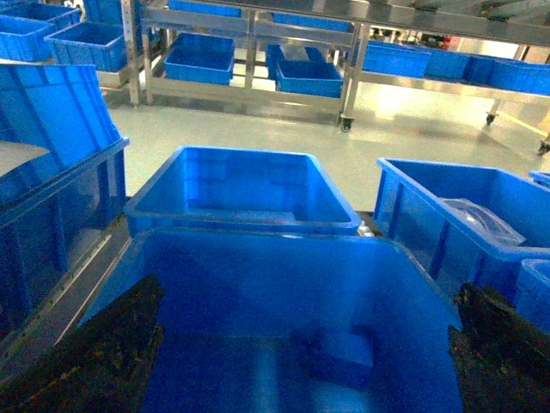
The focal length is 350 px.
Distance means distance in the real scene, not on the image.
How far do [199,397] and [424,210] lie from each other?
0.500 meters

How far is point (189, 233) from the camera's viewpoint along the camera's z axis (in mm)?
416

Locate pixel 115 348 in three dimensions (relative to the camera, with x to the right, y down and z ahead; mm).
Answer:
(-37, 30, 76)

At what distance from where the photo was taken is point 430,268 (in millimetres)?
623

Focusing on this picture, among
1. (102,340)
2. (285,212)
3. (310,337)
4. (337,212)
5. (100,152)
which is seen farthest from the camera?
(285,212)

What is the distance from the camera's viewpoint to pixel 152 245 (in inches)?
15.92

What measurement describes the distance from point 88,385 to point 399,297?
38.6cm

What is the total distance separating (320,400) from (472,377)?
36.3 centimetres

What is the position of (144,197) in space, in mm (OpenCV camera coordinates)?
(-206, -24, 513)

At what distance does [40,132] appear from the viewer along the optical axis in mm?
511

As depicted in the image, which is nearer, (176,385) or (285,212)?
(176,385)

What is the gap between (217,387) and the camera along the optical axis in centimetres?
40.6

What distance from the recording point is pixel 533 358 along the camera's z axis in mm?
72

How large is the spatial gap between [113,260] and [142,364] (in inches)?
24.04

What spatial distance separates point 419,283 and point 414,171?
1.955 ft

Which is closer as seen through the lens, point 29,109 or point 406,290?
point 406,290

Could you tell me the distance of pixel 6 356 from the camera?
0.409m

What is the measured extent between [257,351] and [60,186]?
14.80 inches

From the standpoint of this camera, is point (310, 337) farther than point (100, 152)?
No

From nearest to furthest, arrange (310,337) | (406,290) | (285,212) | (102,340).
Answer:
(102,340) < (406,290) < (310,337) < (285,212)

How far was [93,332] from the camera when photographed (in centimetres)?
7.3

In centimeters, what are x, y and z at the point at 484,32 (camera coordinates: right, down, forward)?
(39.9, -36.3, 68.9)

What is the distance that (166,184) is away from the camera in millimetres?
646
